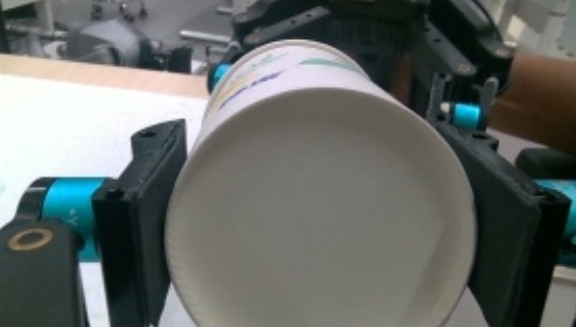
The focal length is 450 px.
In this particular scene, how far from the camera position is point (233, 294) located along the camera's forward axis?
0.081 m

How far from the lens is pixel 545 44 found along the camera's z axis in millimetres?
2622

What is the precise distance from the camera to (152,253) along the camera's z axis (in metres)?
0.080

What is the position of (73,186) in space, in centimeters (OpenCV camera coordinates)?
(-4.0, 0.4, 8.3)

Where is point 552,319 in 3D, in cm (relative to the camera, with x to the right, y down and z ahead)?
(58.7, 34.7, 103.6)

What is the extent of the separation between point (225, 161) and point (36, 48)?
229.8 cm

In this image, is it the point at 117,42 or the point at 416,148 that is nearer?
the point at 416,148

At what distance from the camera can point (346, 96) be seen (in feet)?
0.240

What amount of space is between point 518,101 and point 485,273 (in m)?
0.276

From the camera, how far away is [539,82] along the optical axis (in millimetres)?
316

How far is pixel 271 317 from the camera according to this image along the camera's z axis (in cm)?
8.2

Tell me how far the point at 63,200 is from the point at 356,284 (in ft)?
0.180

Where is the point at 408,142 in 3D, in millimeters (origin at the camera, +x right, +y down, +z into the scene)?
(20, -4, 77)

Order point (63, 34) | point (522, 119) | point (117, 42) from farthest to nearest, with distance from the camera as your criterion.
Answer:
point (63, 34), point (117, 42), point (522, 119)

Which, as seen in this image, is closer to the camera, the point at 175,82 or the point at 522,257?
the point at 522,257

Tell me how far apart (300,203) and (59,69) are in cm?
59.2

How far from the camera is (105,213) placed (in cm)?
7.4

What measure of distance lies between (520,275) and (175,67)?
1948 mm

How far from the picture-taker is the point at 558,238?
0.074m

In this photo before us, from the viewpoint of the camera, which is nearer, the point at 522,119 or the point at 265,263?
the point at 265,263

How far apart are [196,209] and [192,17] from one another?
132.14 inches

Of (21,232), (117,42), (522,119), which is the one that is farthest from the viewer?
(117,42)

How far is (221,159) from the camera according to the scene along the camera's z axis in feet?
0.249
